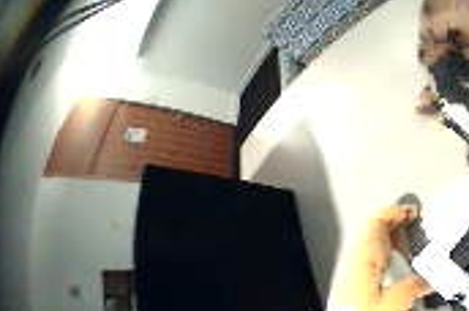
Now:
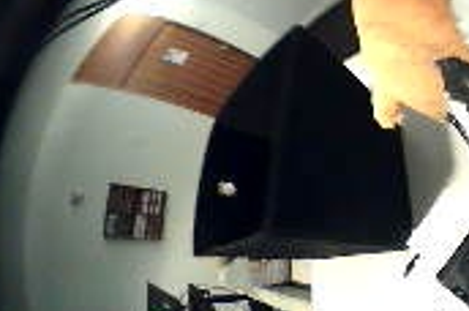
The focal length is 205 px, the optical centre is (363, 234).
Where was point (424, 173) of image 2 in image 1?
[317, 243]
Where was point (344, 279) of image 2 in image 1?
out of view
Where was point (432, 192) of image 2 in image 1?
[326, 262]
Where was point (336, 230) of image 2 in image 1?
out of view
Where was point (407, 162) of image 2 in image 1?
[303, 233]
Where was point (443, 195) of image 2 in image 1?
[335, 264]
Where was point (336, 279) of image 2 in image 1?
out of view
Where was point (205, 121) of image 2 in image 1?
hidden
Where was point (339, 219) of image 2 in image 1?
out of view
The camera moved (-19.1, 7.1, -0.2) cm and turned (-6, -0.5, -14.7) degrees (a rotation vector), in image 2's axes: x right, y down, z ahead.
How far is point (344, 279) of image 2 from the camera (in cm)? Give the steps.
Same point in image 1: out of view, so can't triangulate
Depth ≈ 44.9 cm
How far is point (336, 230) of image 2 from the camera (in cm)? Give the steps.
Same point in image 1: out of view, so can't triangulate
Depth ≈ 20.2 cm
